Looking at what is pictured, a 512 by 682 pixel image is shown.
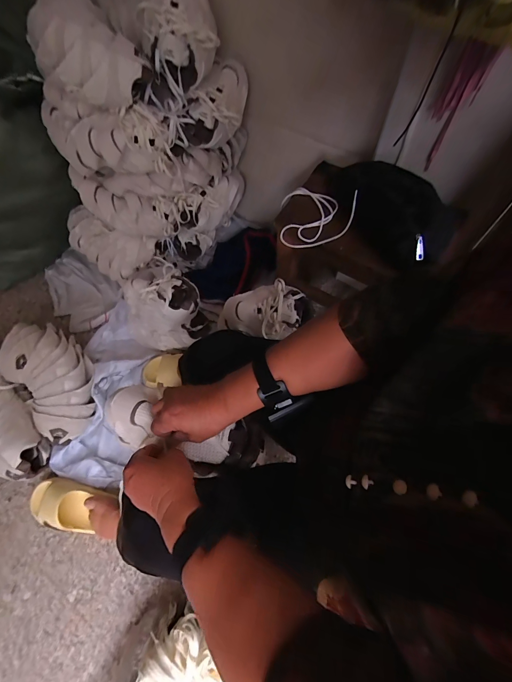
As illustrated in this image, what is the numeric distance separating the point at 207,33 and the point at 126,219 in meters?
0.437

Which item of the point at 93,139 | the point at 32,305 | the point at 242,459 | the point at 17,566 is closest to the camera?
the point at 242,459

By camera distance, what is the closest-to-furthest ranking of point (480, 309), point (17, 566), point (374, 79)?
point (480, 309), point (374, 79), point (17, 566)

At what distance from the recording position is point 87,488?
77.9 cm

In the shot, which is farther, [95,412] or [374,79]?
[95,412]

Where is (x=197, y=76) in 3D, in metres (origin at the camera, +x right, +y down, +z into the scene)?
(-0.131, -0.591, 0.673)

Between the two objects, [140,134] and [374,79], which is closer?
[374,79]

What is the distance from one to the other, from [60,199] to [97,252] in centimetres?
17.4

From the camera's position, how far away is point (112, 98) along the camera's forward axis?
0.632 metres

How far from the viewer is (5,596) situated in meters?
0.711

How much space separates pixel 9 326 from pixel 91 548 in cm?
76.9

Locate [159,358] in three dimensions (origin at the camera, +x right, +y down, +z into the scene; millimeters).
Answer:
(-287, 53, 913)

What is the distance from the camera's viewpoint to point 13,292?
3.526ft

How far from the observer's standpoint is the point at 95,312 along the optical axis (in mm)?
1041

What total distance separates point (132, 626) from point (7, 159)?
1.109 meters

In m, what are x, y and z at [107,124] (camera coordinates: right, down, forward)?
(-0.328, -0.479, 0.668)

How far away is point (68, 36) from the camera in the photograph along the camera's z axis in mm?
563

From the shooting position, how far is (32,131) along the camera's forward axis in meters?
0.753

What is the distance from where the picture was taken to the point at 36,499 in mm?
761

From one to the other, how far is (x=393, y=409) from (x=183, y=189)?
812 mm

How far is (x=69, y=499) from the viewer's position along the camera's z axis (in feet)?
2.437

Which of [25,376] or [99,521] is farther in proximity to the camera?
[25,376]

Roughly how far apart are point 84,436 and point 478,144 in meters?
1.105
